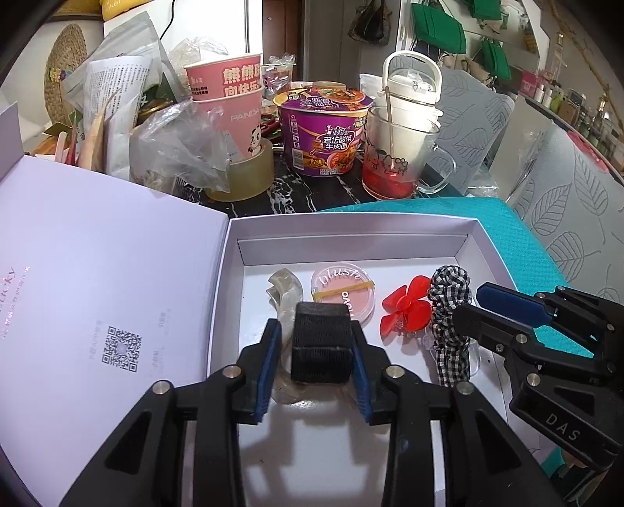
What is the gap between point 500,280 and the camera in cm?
14.9

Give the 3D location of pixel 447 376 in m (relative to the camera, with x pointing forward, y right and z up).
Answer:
(0.125, 0.090, -0.073)

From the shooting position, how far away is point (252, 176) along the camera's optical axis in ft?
0.852

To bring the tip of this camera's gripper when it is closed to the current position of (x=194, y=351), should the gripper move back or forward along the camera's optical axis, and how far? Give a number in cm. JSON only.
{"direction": "back", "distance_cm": 3.3}

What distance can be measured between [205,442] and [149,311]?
76mm

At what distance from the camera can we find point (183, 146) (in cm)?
14.9

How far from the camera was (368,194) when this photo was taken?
28.6 cm

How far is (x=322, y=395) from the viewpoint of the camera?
0.459ft

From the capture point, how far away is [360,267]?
0.200 meters

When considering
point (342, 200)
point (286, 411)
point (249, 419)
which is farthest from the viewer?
point (342, 200)

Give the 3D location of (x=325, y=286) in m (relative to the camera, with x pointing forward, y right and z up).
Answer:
(0.175, 0.011, -0.016)

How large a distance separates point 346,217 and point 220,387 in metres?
0.137

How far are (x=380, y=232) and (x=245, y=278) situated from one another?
0.114 metres

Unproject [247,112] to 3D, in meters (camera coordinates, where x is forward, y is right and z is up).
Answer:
(0.202, -0.065, 0.153)

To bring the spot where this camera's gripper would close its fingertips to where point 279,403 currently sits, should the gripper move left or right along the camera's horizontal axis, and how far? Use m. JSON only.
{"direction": "left", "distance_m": 0.020}

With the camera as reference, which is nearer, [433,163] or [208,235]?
[208,235]

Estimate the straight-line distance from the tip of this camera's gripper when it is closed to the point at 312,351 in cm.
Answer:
4.5

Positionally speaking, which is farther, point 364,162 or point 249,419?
point 364,162

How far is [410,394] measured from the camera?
0.059 metres

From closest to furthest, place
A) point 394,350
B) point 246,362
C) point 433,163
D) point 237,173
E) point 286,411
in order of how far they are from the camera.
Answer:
point 246,362 < point 286,411 < point 394,350 < point 237,173 < point 433,163

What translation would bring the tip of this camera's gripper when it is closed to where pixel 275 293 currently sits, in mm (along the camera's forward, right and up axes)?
(27, -24, 15)

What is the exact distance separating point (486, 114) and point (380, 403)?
0.612m

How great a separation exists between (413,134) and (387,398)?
22.9 cm

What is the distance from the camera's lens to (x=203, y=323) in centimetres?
10.9

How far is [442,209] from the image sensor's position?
251mm

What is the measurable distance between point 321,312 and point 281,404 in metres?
0.080

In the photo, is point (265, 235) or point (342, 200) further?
point (342, 200)
